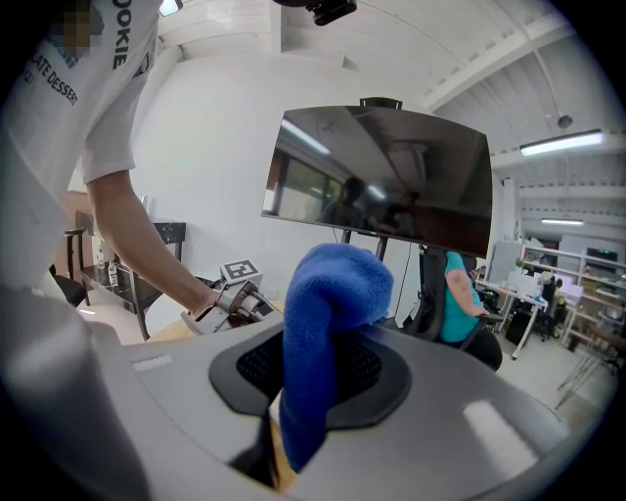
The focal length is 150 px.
How much distance separates the camera from pixel column 443, row 303? Round it. Reply in plain English.
The camera's distance to pixel column 443, row 303 comes out to 0.67 meters.
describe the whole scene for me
A wide fisheye view shows a gripper holding a fuzzy blue cloth in a bright white workspace. Someone in a white printed t-shirt stands on the left with an arm reaching down toward a device, and a large dark screen stands in front of a white wall. On the right, a person in teal is seated, with desks and shelves further back.
What's the range from the camera to pixel column 205, row 193? Round it. Reply in plain English.
The range from the camera to pixel column 205, row 193 is 0.97 meters.
For the log: distance between pixel column 400, row 306 and pixel column 205, row 193? Round it. Reply in plain English.
Pixel column 400, row 306 and pixel column 205, row 193 are 1.96 meters apart.
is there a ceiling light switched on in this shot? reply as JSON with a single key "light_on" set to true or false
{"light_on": true}
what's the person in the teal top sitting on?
The person in the teal top is sitting on a black office chair.
Estimate the distance between the camera and the point at column 333, row 293. Round it. Reply in plain English.
The point at column 333, row 293 sits 0.07 meters from the camera.
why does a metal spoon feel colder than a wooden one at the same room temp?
Metal conducts heat away from your hand faster than wood does, so it feels colder.
